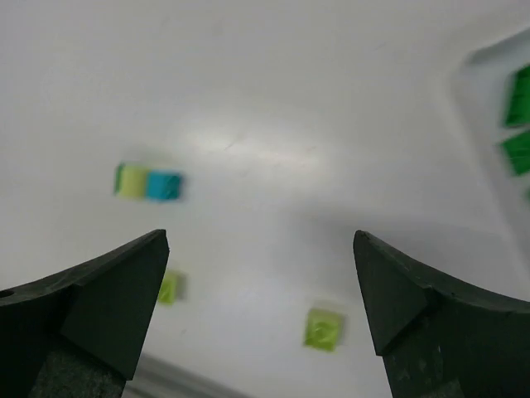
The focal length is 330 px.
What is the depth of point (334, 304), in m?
0.327
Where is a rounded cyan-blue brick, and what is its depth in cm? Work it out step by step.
Location: (162, 182)
Edges: (147, 184), (179, 188)
Apparent size = sqrt((179 - 147)^2 + (188 - 184)^2) = 32 px
Physical size ≈ 3.2 cm
Distance from the camera = focal length * physical size / apparent size = 330 * 3.2 / 32 = 33.0 cm
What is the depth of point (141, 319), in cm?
12.1
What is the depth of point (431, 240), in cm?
30.1
